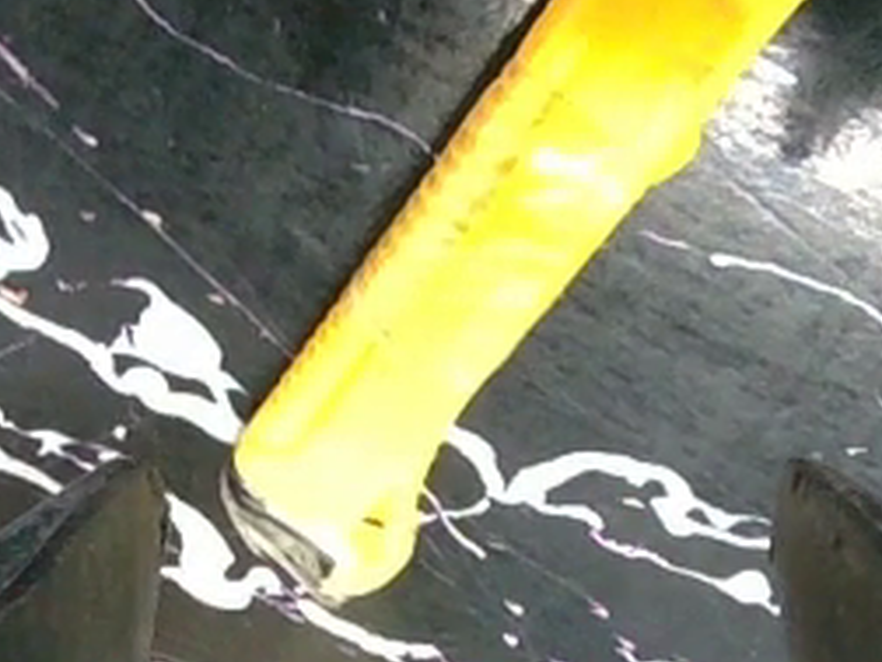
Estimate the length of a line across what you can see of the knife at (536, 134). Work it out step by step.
True size ≈ 2.4 cm
Opposite edges: (479, 94), (636, 206)
Size in the image = √((636 - 479)² + (206 - 94)²) = 193 px
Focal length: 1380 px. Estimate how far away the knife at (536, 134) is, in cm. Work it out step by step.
Distance from the camera = focal length · true size / size in the image = 1380 · 2.4 / 193 = 17.2 cm
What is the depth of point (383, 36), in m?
0.174
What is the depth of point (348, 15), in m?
0.173
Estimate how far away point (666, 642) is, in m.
0.230
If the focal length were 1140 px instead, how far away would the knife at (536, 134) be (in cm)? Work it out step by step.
Distance from the camera = focal length · true size / size in the image = 1140 · 2.4 / 193 = 14.2 cm
